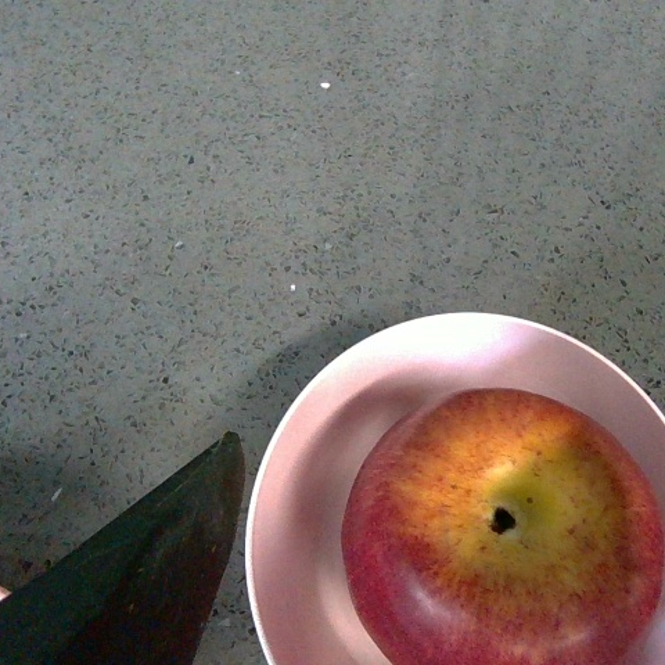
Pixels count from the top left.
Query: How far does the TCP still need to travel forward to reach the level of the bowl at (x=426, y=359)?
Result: around 6.3 centimetres
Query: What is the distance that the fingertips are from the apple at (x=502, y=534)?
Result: around 2.1 centimetres
